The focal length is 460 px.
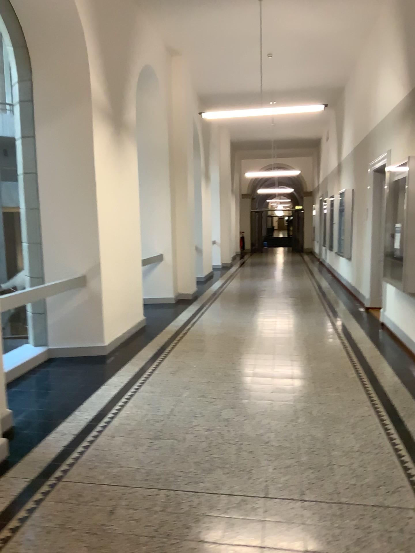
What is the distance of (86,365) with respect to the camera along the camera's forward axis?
4.94 m

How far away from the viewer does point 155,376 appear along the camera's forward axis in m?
4.59

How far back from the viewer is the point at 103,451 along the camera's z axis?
122 inches

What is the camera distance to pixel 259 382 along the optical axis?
14.3ft

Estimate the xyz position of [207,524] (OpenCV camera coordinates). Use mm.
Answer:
(-4, 1266, 2336)

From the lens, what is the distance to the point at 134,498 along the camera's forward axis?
2557 millimetres

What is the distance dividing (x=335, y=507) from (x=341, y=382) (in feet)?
6.46

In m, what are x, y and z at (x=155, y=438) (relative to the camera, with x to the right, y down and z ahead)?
(-0.37, 1.16, 3.27)

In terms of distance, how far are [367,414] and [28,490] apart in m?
2.47

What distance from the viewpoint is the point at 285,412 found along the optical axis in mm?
3678

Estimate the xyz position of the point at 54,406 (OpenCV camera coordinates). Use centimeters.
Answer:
(-129, 110, 387)

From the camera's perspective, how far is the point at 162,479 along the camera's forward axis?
108 inches

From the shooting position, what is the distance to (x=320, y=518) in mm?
2373

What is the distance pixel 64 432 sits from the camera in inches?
134

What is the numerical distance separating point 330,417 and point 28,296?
282 cm
